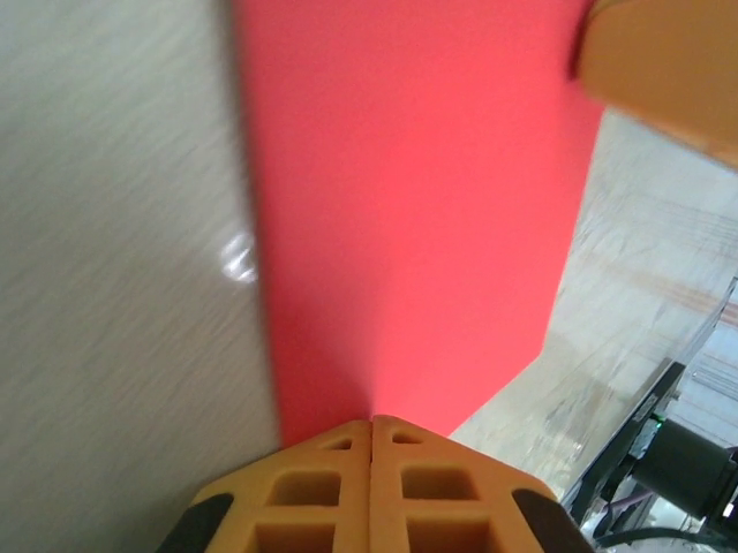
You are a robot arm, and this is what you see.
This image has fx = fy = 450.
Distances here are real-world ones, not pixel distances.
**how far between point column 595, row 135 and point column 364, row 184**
around 77 mm

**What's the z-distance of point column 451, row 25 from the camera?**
around 65 mm

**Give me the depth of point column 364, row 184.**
around 66 mm

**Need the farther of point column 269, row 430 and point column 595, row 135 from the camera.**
point column 595, row 135

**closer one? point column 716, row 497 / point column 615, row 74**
point column 615, row 74

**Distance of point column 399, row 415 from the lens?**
around 101 mm

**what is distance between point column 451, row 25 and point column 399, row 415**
around 77 mm

